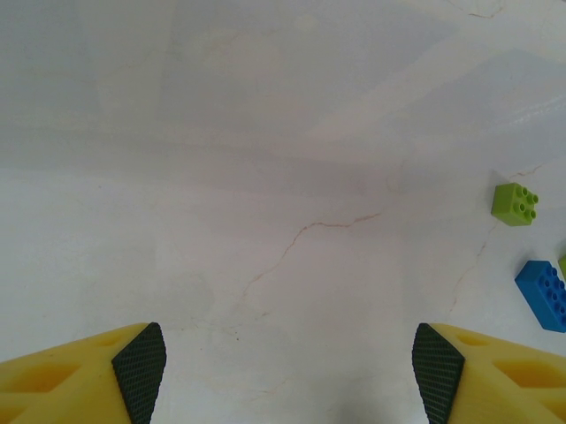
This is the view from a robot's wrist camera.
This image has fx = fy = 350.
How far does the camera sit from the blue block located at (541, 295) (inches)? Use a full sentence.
From where the picture was taken, the blue block located at (541, 295) is about 13 in away.

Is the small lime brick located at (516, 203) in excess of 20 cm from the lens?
Yes

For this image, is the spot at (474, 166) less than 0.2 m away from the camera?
No

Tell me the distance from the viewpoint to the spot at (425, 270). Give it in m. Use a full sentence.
The distance between the lens and the spot at (425, 270) is 0.29 m.

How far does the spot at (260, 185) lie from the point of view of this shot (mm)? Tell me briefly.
The spot at (260, 185) is at a depth of 239 mm.

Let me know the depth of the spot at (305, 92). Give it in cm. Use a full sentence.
The spot at (305, 92) lies at roughly 26 cm from the camera.

